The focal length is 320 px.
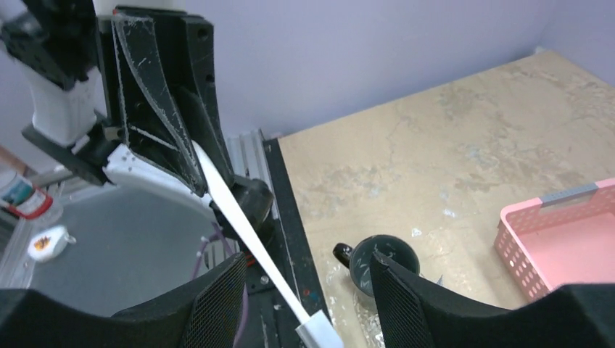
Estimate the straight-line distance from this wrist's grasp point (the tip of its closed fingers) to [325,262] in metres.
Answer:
0.398

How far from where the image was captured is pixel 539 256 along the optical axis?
1.531ft

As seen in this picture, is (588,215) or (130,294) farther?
(130,294)

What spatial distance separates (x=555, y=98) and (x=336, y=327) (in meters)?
0.646

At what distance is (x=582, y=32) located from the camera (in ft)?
2.234

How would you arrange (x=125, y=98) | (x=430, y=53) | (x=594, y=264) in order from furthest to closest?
(x=430, y=53), (x=594, y=264), (x=125, y=98)

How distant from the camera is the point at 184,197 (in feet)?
1.583

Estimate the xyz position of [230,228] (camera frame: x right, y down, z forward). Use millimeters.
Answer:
(-116, 71, 443)

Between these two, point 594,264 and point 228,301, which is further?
point 594,264

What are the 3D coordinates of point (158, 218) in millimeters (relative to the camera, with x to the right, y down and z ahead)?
(-321, 84, 651)

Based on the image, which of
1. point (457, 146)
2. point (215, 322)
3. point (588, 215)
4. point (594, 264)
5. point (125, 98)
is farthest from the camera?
point (457, 146)

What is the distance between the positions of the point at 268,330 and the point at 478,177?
44.7cm

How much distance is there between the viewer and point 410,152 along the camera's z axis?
0.643 metres

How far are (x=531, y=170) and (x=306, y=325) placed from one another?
0.564m

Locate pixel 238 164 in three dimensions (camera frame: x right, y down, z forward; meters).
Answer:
(-0.168, -0.029, 0.709)

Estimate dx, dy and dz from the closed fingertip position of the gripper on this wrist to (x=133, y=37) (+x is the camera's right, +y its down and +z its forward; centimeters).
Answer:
(-11.1, -12.4, 4.9)

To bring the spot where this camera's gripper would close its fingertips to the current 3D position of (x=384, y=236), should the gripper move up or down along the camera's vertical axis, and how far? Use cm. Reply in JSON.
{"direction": "down", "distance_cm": 4.6}

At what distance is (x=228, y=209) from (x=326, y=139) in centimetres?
51.3

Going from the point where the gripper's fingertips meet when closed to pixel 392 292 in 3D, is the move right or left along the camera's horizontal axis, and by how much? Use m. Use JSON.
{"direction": "right", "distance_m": 0.028}

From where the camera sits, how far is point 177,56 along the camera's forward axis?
228 mm

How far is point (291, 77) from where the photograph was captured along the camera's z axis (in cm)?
68.3

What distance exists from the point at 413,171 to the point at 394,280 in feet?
1.772

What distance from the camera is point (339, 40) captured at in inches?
25.53

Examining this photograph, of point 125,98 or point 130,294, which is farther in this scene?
point 130,294

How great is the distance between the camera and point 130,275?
22.74 inches

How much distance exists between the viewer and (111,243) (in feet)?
2.079

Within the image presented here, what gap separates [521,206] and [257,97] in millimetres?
536
